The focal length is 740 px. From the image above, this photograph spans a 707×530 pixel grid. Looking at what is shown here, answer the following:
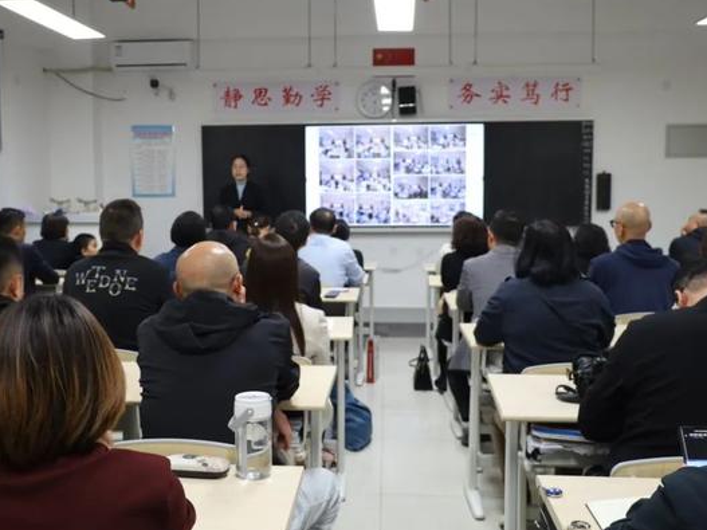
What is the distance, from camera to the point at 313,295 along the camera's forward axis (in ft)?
13.4

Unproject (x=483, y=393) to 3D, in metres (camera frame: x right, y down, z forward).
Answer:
(0.65, 0.65, 3.75)

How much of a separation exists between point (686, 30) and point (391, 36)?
293 centimetres

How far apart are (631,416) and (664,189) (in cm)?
614

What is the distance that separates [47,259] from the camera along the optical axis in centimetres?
602

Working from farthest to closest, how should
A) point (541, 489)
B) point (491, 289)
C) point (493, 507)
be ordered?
point (491, 289)
point (493, 507)
point (541, 489)

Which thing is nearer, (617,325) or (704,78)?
(617,325)

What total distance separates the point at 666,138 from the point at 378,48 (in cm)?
307

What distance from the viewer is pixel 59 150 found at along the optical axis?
312 inches

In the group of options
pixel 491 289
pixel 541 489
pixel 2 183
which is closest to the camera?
pixel 541 489

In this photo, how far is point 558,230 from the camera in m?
3.21

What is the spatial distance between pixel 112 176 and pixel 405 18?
3953mm

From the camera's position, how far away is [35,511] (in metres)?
1.17

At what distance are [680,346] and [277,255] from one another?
1.52 m

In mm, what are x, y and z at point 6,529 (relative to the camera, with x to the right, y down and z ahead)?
(-555, 422, 1169)

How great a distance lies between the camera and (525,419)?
7.96ft

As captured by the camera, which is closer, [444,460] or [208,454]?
[208,454]

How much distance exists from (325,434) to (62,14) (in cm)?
371

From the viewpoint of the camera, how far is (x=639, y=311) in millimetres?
4274

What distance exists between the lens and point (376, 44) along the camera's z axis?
300 inches

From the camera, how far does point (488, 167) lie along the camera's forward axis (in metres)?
7.67

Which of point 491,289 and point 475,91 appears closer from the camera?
point 491,289

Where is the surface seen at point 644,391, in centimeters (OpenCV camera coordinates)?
(83, 36, 215)
